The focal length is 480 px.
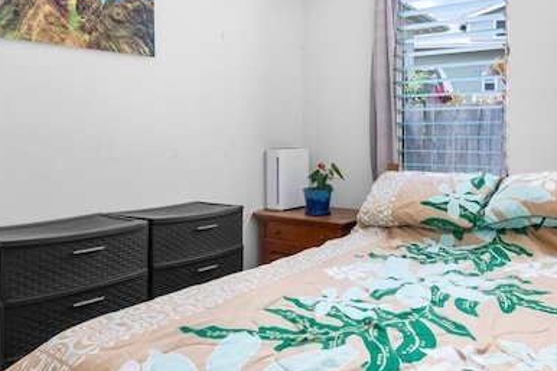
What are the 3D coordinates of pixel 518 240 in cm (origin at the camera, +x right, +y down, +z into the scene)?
(108, 25, 206)

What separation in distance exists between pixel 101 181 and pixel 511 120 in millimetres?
2274

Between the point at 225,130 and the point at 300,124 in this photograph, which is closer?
the point at 225,130

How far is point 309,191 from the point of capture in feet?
10.3

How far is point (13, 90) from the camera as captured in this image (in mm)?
2206

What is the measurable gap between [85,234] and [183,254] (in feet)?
1.76

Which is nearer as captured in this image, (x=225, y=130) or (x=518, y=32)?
(x=518, y=32)

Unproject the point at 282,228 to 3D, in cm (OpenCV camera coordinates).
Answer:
(4, 28, 319)

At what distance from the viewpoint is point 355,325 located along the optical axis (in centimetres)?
132

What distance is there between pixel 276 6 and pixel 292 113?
0.77m

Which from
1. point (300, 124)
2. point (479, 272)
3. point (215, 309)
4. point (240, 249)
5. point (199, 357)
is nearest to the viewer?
point (199, 357)

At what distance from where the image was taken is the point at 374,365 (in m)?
1.08

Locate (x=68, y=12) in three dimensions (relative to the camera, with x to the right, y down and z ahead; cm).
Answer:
(-94, -80, 233)

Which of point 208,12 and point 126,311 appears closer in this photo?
point 126,311

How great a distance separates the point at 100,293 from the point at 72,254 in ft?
0.70

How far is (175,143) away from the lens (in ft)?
9.31

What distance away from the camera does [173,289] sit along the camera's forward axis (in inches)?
97.3

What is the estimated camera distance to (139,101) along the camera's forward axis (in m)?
2.65

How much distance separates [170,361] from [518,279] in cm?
123

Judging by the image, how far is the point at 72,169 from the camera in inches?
95.1

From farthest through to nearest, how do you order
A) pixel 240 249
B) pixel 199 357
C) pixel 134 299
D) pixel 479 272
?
pixel 240 249 → pixel 134 299 → pixel 479 272 → pixel 199 357

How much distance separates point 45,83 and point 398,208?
1735 millimetres

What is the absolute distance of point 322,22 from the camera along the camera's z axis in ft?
11.6
